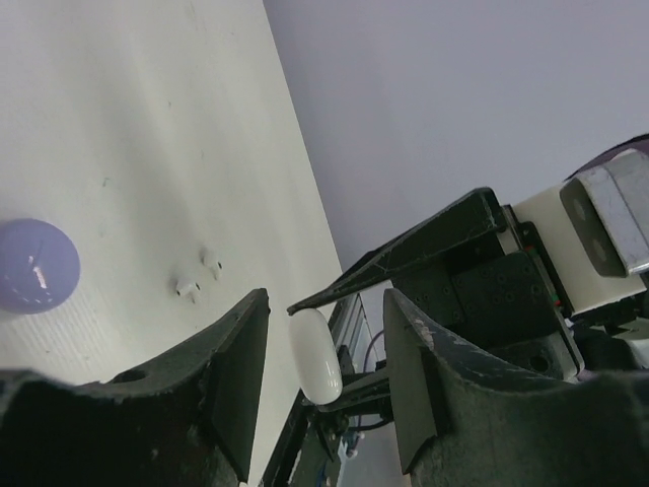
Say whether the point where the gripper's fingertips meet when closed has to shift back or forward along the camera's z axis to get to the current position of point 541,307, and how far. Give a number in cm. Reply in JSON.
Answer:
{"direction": "forward", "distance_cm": 3.4}

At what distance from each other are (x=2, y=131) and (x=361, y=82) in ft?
2.069

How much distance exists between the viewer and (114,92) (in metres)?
0.300

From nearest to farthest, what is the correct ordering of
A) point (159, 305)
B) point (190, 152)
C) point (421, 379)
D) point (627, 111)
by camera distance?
point (421, 379)
point (159, 305)
point (190, 152)
point (627, 111)

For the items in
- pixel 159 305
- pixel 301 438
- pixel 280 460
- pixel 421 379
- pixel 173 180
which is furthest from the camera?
pixel 301 438

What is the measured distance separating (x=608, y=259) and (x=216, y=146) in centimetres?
37.8

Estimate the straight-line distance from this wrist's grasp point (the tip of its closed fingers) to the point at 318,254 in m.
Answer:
0.551

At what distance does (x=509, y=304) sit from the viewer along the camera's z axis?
0.195 m

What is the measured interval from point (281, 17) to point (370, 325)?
67.1 cm

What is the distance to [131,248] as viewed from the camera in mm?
285

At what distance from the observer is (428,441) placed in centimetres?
7.8

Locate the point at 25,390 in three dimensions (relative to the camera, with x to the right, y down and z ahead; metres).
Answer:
(-0.027, 0.013, 0.035)

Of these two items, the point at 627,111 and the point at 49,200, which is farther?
the point at 627,111

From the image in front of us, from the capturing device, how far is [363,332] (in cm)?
85.5

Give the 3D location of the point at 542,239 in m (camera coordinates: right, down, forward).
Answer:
(0.104, -0.001, 0.193)

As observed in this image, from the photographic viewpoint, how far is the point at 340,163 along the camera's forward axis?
80.4cm

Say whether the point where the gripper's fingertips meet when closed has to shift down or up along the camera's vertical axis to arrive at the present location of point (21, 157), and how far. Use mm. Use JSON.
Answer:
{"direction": "up", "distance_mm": 67}

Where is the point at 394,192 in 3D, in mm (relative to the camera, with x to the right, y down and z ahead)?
(129, -101, 798)

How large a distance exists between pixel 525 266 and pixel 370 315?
2.465 feet

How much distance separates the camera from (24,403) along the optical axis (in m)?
0.034

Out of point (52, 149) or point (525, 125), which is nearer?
point (52, 149)

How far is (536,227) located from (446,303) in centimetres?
6.3

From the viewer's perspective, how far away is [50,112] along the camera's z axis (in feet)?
0.800

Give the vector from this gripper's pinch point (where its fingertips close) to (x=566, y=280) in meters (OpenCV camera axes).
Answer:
(0.114, -0.001, 0.038)

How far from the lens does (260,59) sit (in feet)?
2.015

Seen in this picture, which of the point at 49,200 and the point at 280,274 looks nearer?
the point at 49,200

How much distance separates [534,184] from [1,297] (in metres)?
0.780
